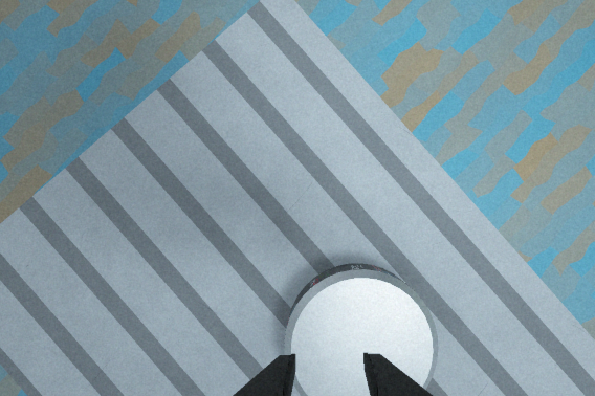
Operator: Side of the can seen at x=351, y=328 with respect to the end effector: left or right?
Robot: Right
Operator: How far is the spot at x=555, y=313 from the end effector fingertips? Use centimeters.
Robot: 19.3 cm
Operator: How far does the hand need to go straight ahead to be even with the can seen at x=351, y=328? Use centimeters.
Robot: 9.2 cm
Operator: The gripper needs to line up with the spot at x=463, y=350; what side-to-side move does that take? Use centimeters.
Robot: Right 8.4 cm
